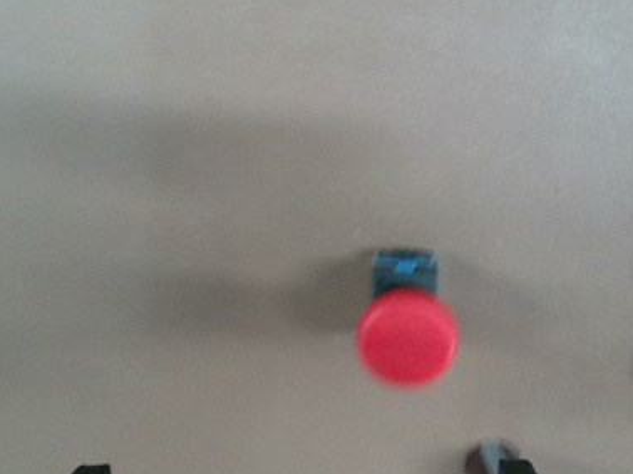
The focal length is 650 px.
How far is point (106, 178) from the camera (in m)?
0.313
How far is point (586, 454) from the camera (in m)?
0.332
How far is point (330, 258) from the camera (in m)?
0.316
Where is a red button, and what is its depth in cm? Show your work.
Pixel: (406, 334)
Opposite edges: (357, 337), (458, 337)
Apparent size = 458 - 357 = 101 px
Actual size ≈ 3.8 cm
Depth = focal length · actual size / apparent size = 650 · 3.8 / 101 = 24.5 cm
